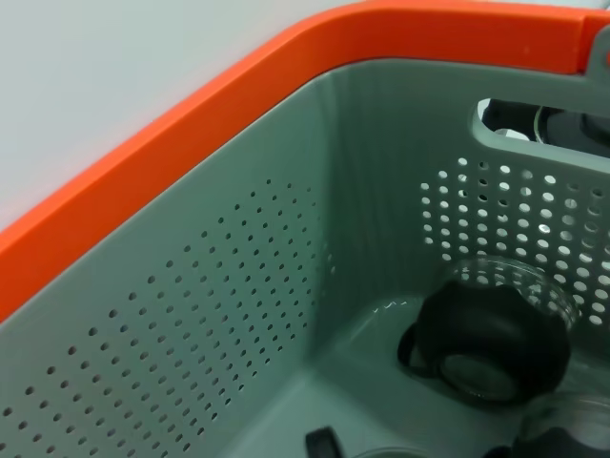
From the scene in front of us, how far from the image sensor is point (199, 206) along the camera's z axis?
246 millimetres

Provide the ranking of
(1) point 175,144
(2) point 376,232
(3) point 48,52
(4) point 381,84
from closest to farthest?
(3) point 48,52 → (1) point 175,144 → (4) point 381,84 → (2) point 376,232

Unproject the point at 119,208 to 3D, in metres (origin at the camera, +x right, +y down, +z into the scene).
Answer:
(-0.067, -0.009, 0.219)

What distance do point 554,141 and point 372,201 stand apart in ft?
0.31

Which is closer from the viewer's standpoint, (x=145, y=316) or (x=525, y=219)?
(x=145, y=316)

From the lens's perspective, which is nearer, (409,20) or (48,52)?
(48,52)

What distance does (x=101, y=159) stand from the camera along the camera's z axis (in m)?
0.22

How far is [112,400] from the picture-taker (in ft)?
0.82

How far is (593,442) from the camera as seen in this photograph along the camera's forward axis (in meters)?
0.22

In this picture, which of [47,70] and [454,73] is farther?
[454,73]

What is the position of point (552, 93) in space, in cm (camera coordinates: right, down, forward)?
(10.0, -5.5, 23.1)

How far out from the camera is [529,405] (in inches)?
10.88

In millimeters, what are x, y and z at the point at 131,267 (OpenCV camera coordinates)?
(-67, 14, 232)

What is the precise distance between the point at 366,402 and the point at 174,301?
0.449 ft

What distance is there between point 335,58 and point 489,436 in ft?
0.68

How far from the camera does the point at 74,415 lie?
9.30 inches

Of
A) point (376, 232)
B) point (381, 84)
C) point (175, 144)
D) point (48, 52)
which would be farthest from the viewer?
point (376, 232)

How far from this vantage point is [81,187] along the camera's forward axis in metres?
0.21

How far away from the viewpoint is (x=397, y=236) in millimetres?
334

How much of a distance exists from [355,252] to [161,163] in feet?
0.47

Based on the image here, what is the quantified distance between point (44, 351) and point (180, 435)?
10.1 centimetres

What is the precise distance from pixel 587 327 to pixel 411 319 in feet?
0.32

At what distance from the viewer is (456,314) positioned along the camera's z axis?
0.28 m
